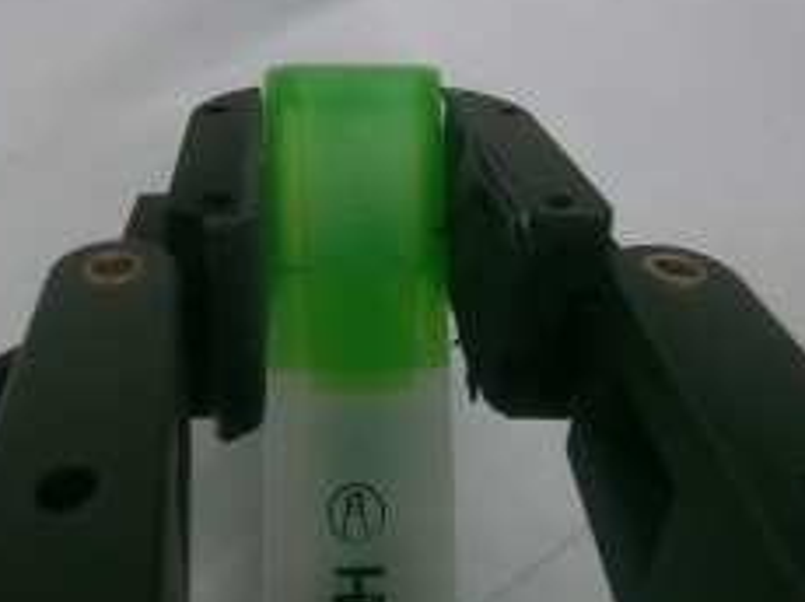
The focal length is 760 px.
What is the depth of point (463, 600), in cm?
12.1
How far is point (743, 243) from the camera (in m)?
0.145
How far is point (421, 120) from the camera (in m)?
0.099
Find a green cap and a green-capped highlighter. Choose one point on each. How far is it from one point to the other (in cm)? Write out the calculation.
Green cap: pixel (355, 148), depth ≈ 9.7 cm
Green-capped highlighter: pixel (358, 491), depth ≈ 9.1 cm
Difference across the image ≈ 4.2 cm
Depth difference = 9.7 − 9.1 = 0.6 cm
Straight-line distance = √(difference across the image² + depth difference²) = √(4.2² + 0.6²) = 4.2 cm
